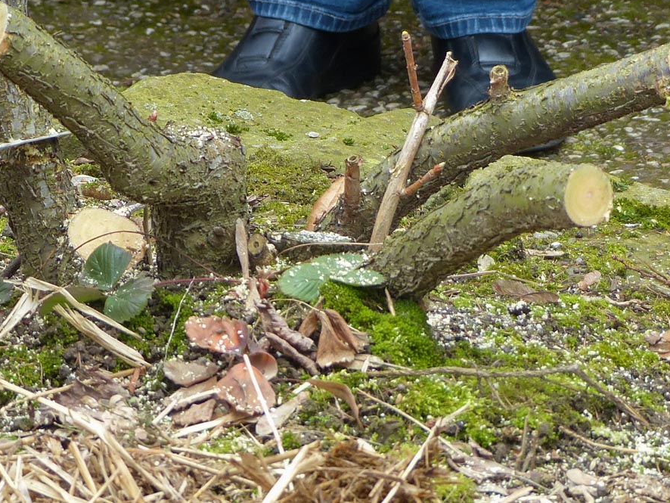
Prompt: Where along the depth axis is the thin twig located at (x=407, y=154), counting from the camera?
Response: 3.6 ft

